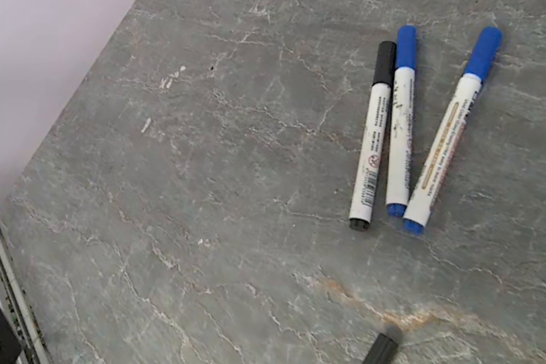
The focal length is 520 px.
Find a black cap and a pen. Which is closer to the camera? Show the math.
Black cap: pixel (385, 48), depth: about 39.2 cm
Pen: pixel (452, 128), depth: about 33.8 cm
Compare the depths: 33.8 < 39.2
Answer: pen
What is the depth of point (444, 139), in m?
0.34
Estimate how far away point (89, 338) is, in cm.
50.0
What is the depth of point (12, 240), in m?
0.65
